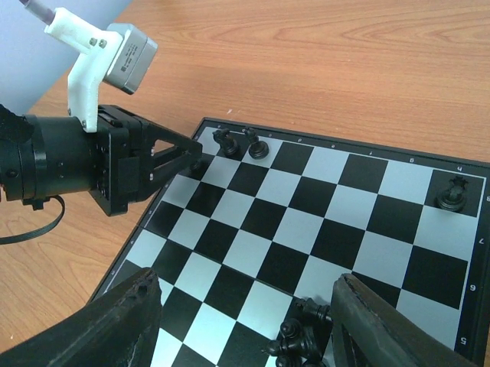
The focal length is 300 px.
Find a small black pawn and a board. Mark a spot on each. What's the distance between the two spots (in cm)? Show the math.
Small black pawn: at (452, 199), depth ~ 20.5 cm
Board: at (243, 236), depth ~ 24.9 cm
Gap across the image ~ 14.8 cm
Depth gap = 24.9 - 20.5 = 4.4 cm
Distance = sqrt(gap across the image**2 + depth gap**2) = sqrt(14.8**2 + 4.4**2) = 15.4 cm
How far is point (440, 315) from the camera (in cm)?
17.8
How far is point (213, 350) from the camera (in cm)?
21.1
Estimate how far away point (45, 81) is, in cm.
60.4
